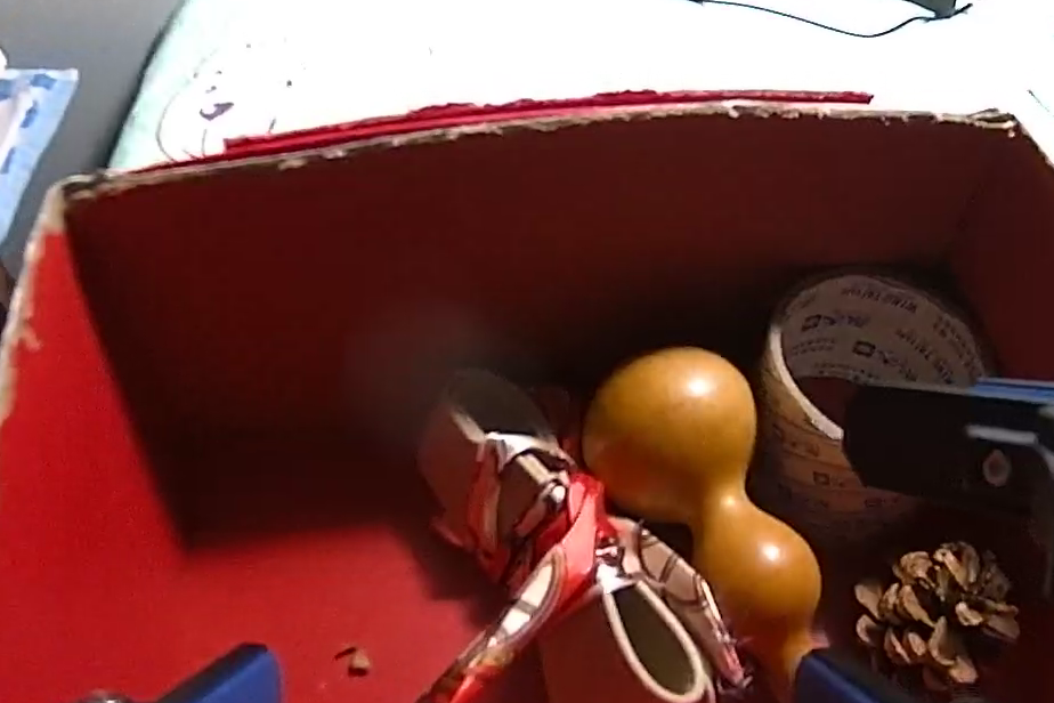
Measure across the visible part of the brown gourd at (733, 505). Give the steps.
Real size ~ 9.6 cm
Edge pixels: (618, 370), (817, 604)
Apparent size = sqrt((817 - 618)**2 + (604 - 370)**2) = 307 px
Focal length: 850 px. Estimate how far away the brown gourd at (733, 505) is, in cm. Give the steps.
Depth = focal length * real size / apparent size = 850 * 9.6 / 307 = 26.6 cm
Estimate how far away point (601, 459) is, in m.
0.27
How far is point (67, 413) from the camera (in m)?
0.20
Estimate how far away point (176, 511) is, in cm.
28.2
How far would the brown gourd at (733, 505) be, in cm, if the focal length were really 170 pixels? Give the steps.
Depth = focal length * real size / apparent size = 170 * 9.6 / 307 = 5.3 cm
